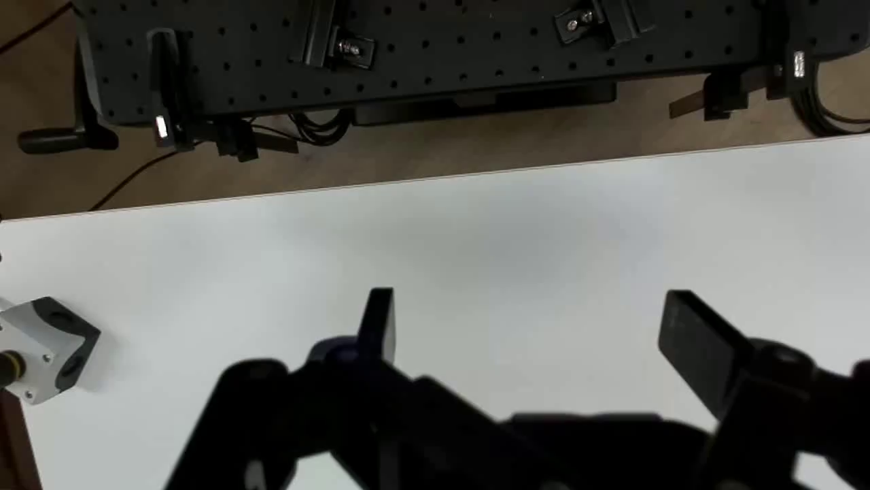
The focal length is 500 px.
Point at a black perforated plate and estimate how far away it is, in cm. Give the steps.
Location: (457, 45)
Endpoints: (86, 61), (762, 61)
Size in the image = 762 - 86 = 676 px
Physical size: about 62.6 cm
Distance = focal length * physical size / size in the image = 500 * 62.6 / 676 = 46.3 cm
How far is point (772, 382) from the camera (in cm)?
9.9
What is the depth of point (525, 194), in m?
0.474
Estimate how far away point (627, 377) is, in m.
0.494
